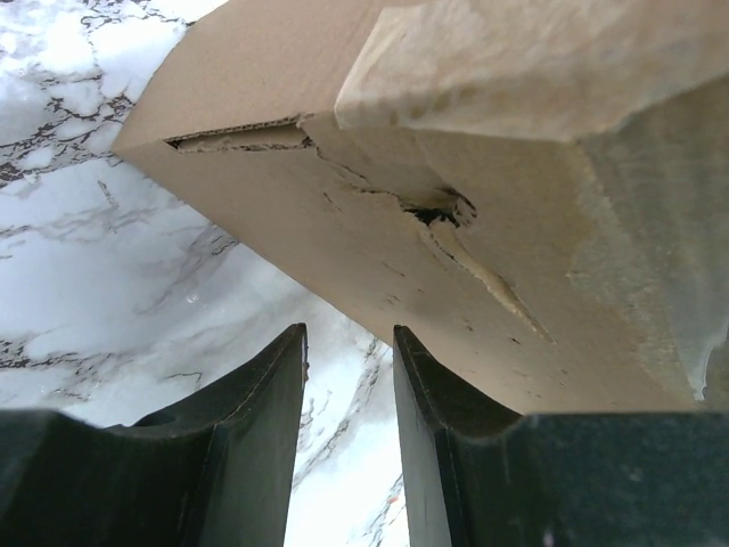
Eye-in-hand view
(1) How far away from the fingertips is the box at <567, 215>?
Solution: 8.9 cm
